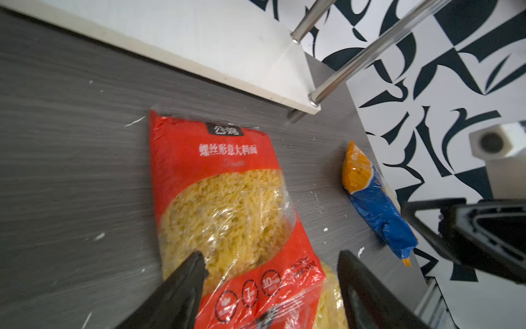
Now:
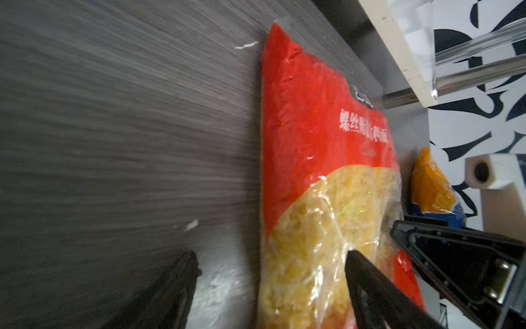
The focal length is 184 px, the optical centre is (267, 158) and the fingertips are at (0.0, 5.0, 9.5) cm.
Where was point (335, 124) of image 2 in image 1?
[194, 155]
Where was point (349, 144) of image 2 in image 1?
[208, 163]
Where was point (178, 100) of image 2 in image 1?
[83, 166]
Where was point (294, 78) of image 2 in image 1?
[161, 137]
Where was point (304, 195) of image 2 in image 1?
[172, 203]
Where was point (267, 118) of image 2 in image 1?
[151, 161]
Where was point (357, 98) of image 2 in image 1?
[217, 133]
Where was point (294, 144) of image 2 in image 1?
[163, 174]
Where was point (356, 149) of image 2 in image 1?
[217, 165]
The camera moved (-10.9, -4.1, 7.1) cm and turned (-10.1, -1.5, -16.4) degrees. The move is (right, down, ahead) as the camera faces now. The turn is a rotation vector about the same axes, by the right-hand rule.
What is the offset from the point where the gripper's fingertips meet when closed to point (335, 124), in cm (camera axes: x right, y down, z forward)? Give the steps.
Match in image 1: (194, 155)
Lens distortion: small
Corrected for the turn = (194, 155) rotated by (10.1, 1.5, 16.4) degrees = (206, 102)
Shift in x = 206 − 335 = -129 px
Pixels from centre = 206 − 267 = -61 px
Depth = (focal length × move right − pixels from centre × move ahead) / shift = (184 × (-10.9) − (-61) × 7.1) / (-129) = (-2005.6 − (-433.1)) / (-129) = -1572.5 / (-129) = 12.2 cm
Right of the camera ≈ 4.5 cm
Down from the camera ≈ -2.1 cm
From the fingertips = (right, down, depth) − fingertips = (4.5, -2.1, 12.2) − (0.0, 5.0, 9.5) = (4.5, -7.1, 2.7) cm
Between the fingers? no
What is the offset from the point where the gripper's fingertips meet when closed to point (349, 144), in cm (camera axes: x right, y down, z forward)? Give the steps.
Match in image 1: (208, 163)
Lens distortion: small
Corrected for the turn = (208, 163) rotated by (10.1, 1.5, 16.4) degrees = (218, 114)
Shift in x = 218 − 349 = -131 px
Pixels from centre = 218 − 267 = -49 px
Depth = (focal length × move right − pixels from centre × move ahead) / shift = (184 × (-10.9) − (-49) × 7.1) / (-131) = (-2005.6 − (-347.9)) / (-131) = -1657.7 / (-131) = 12.7 cm
Right of the camera = (x − centre x) × depth / focal length = (349 − 267) × 12.7 / 184 = 5.7 cm
Down from the camera = (y − centre y) × depth / focal length = (144 − 158) × 12.7 / 184 = -1.0 cm
From the fingertips = (right, down, depth) − fingertips = (5.7, -1.0, 12.7) − (0.0, 5.0, 9.5) = (5.7, -6.0, 3.2) cm
Between the fingers? no
